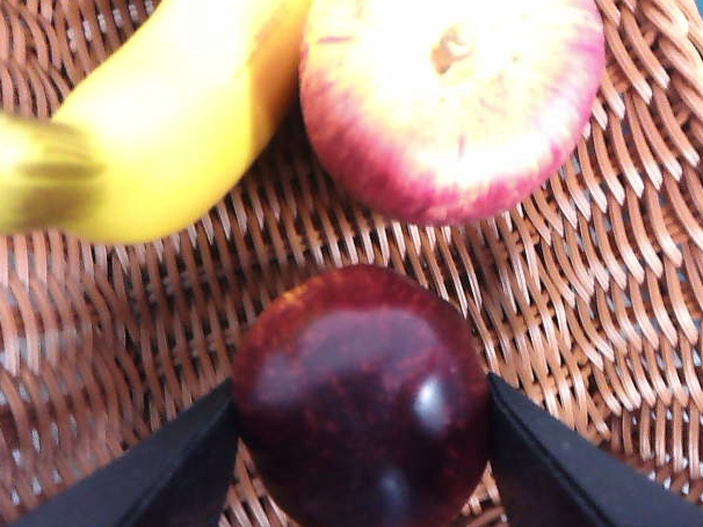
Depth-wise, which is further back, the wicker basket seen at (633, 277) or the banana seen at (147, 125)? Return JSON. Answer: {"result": "wicker basket"}
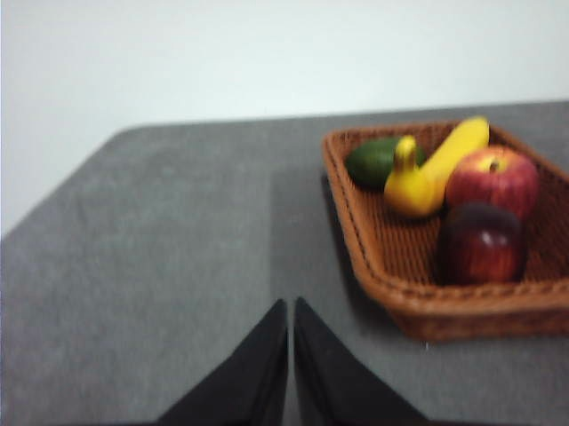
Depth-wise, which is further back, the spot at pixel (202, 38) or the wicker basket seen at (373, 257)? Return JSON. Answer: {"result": "spot at pixel (202, 38)"}
